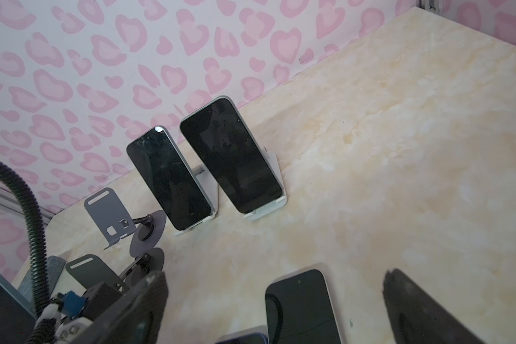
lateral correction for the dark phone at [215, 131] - left
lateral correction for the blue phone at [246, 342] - left
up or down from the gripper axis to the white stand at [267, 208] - down
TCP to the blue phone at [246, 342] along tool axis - 6.3 centimeters
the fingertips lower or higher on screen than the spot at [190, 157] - lower
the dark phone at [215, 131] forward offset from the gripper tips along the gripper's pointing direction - 19.1 centimeters
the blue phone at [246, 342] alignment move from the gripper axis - left 2.7 centimeters; down 17.3 centimeters
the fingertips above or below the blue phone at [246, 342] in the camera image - above
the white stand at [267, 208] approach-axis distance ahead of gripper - 18.9 centimeters
